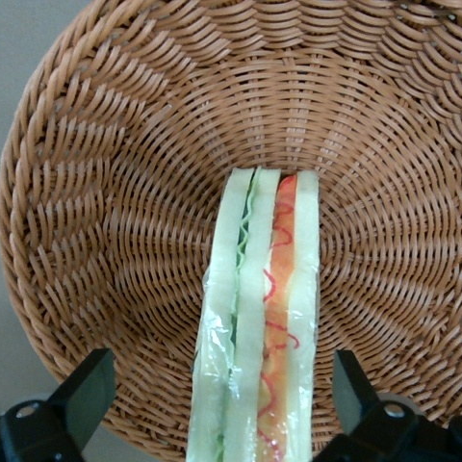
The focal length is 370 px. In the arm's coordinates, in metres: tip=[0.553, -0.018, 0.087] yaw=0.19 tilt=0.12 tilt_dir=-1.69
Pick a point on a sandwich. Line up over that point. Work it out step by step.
Sandwich: pixel (261, 337)
Spot straight below the gripper: (226, 355)
Offset right in the picture ≈ 0.015 m
Offset up in the picture ≈ 0.011 m
Picture right, in the arm's axes = (cos(yaw), sin(yaw)) = (cos(0.19), sin(0.19)) = (0.982, 0.189)
Picture up, in the arm's axes = (-sin(yaw), cos(yaw)) = (-0.189, 0.982)
Move = offset right × picture right + offset up × picture up = 0.015 × (0.982, 0.189) + 0.011 × (-0.189, 0.982) = (0.013, 0.014) m
New position = tip + move = (0.553, -0.018) + (0.013, 0.014) = (0.566, -0.004) m
Length of the move = √(0.013² + 0.014²) = 0.019 m
Lined up before the move (within 0.02 m)? 0.019 < 0.02, so yes
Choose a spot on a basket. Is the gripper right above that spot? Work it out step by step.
Basket: pixel (116, 192)
Spot straight below the gripper: (226, 355)
Offset right in the picture ≈ -0.071 m
Offset up in the picture ≈ 0.059 m
Picture right, in the arm's axes = (cos(yaw), sin(yaw)) = (cos(0.19), sin(0.19)) = (0.982, 0.189)
Picture up, in the arm's axes = (-sin(yaw), cos(yaw)) = (-0.189, 0.982)
Move = offset right × picture right + offset up × picture up = -0.071 × (0.982, 0.189) + 0.059 × (-0.189, 0.982) = (-0.081, 0.045) m
New position = tip + move = (0.553, -0.018) + (-0.081, 0.045) = (0.472, 0.027) m
Length of the move = √((-0.081)² + 0.045²) = 0.093 m
Lined up (within 0.02 m)? 0.093 ≥ 0.02, so no
